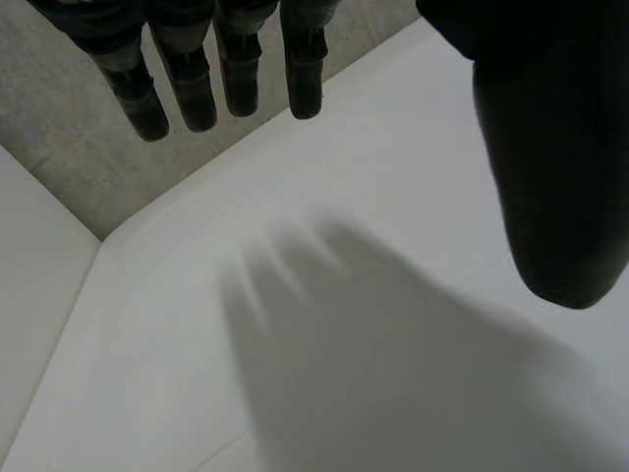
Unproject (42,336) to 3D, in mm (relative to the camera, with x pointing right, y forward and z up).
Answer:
(-254, 356, -91)

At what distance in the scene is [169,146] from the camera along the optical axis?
60.7 cm

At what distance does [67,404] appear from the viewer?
0.866ft

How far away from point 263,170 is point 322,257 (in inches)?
8.48

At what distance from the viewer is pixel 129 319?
12.35 inches

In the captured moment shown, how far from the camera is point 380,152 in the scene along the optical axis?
31.1 centimetres

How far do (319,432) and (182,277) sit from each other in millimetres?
208

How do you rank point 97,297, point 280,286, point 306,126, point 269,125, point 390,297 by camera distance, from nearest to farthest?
point 390,297 < point 280,286 < point 97,297 < point 306,126 < point 269,125

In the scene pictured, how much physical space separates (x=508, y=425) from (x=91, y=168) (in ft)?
2.086

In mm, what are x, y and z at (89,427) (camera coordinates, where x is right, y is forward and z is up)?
(-135, 229, -113)

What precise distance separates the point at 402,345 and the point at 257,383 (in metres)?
0.073

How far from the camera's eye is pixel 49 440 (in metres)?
0.243

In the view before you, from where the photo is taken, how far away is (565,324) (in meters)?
0.131

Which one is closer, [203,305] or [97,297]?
[203,305]

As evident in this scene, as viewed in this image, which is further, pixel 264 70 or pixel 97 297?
pixel 264 70

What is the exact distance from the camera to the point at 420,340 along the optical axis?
156 millimetres

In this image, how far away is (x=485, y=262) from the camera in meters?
0.170

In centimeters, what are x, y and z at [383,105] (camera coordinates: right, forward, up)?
(7.0, 39.5, 13.7)

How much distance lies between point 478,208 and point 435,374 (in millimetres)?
96

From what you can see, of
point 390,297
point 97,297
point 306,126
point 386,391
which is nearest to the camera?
point 386,391

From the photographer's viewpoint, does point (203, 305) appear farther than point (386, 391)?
Yes

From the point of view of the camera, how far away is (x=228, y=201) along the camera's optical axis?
40.5 cm

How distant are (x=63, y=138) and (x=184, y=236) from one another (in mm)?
321
